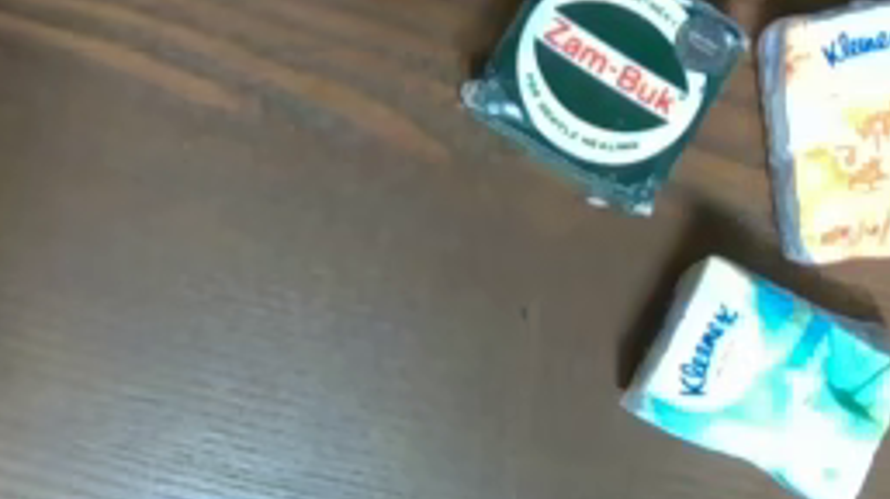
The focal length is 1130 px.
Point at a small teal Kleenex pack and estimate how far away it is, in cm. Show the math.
Position in the image: (767, 382)
Edge pixels: (666, 328), (880, 433)
Size in the image = sqrt((880 - 666)^2 + (433 - 328)^2) = 238 px
Real size: about 7.2 cm
Depth = focal length * real size / size in the image = 1130 * 7.2 / 238 = 34.2 cm
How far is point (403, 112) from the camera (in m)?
0.340
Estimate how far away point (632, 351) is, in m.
0.351
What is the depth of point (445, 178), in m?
0.342
